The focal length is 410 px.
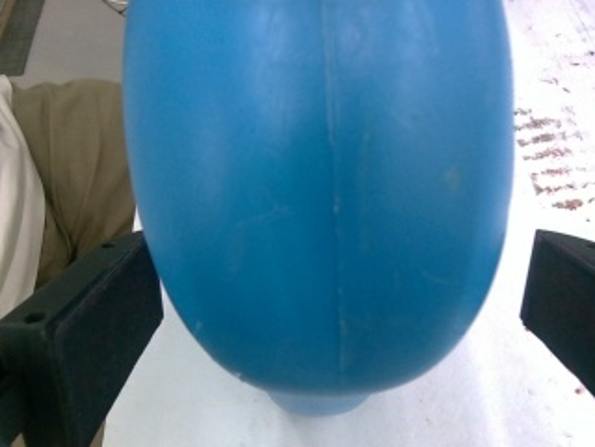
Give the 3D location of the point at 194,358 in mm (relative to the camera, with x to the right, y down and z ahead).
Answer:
(-49, 65, 194)

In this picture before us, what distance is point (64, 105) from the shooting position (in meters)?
0.36

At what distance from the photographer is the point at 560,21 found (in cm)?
28.3

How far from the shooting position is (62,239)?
35.3 centimetres

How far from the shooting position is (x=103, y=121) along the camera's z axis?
0.37 meters

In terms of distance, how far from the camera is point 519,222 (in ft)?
0.71

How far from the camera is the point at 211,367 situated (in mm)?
192

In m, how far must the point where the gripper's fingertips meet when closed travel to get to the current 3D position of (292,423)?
0.11

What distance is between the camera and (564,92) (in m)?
0.26

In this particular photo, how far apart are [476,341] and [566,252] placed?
12.7cm

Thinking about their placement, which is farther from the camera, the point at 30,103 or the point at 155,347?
the point at 30,103

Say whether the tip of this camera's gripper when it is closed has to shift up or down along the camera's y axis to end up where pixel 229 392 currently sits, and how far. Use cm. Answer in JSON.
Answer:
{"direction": "down", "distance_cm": 7.1}

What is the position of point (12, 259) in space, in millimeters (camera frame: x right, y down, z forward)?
(-203, 26, 288)

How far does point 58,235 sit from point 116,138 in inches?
3.95

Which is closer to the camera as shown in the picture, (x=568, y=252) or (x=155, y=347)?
(x=568, y=252)

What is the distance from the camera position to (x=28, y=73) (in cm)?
109.1

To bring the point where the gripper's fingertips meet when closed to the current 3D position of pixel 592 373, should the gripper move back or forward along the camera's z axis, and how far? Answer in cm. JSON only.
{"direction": "back", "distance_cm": 3.8}

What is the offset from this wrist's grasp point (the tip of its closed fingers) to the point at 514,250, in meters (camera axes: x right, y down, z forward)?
(0.104, 0.008, 0.098)

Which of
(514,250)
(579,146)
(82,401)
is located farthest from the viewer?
(579,146)

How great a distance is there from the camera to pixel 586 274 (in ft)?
0.24

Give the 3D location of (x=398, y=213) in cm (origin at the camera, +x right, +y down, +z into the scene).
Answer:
(0.8, -0.1, 3.4)

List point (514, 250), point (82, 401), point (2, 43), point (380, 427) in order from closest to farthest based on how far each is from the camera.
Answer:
point (82, 401)
point (380, 427)
point (514, 250)
point (2, 43)

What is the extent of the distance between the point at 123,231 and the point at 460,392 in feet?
1.09

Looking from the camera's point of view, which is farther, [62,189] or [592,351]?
[62,189]

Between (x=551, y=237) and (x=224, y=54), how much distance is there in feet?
0.26

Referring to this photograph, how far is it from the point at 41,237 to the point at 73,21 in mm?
1146

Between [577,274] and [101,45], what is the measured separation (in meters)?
1.31
